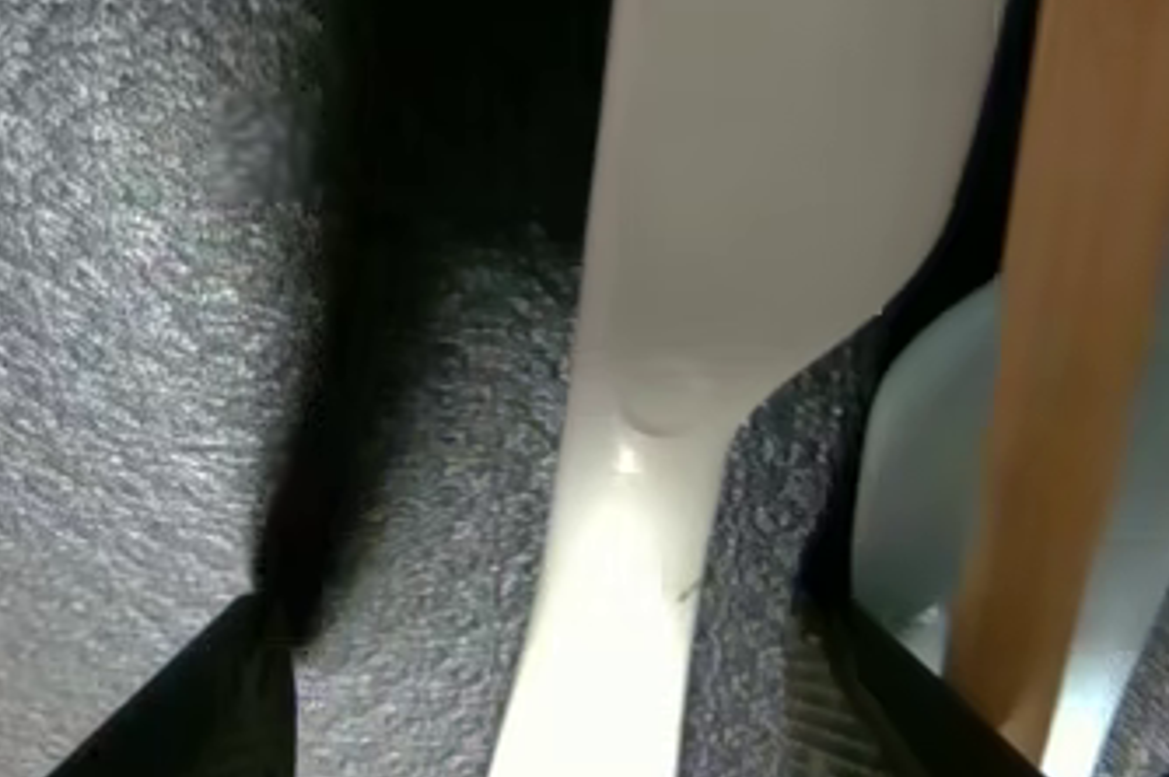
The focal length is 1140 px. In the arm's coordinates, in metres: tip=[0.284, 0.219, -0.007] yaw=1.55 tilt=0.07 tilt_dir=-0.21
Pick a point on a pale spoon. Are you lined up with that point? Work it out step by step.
Pale spoon: pixel (775, 64)
Going straight down, the gripper lands at: (534, 647)
Gap right in the image ≈ 0.015 m
Gap up in the image ≈ 0.053 m
Image right, in the arm's axes = (cos(yaw), sin(yaw)) = (cos(1.55), sin(1.55)) = (0.021, 1.000)
Image up, in the arm's axes = (-sin(yaw), cos(yaw)) = (-1.000, 0.021)
Move = gap right * image right + gap up * image up = 0.015 * (0.021, 1.000) + 0.053 * (-1.000, 0.021) = (-0.053, 0.016) m
New position = tip + move = (0.284, 0.219) + (-0.053, 0.016) = (0.231, 0.235) m
Length of the move = sqrt((-0.053)^2 + 0.016^2) = 0.055 m
Lined up (within 0.02 m)? 0.055 >= 0.02, so no
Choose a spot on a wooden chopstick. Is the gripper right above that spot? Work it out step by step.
Wooden chopstick: pixel (1135, 173)
Going straight down, the gripper lands at: (534, 647)
Gap right in the image ≈ 0.039 m
Gap up in the image ≈ 0.047 m
Image right, in the arm's axes = (cos(yaw), sin(yaw)) = (cos(1.55), sin(1.55)) = (0.021, 1.000)
Image up, in the arm's axes = (-sin(yaw), cos(yaw)) = (-1.000, 0.021)
Move = gap right * image right + gap up * image up = 0.039 * (0.021, 1.000) + 0.047 * (-1.000, 0.021) = (-0.046, 0.040) m
New position = tip + move = (0.284, 0.219) + (-0.046, 0.040) = (0.238, 0.259) m
Length of the move = sqrt((-0.046)^2 + 0.040^2) = 0.061 m
Lined up (within 0.02 m)? 0.061 >= 0.02, so no
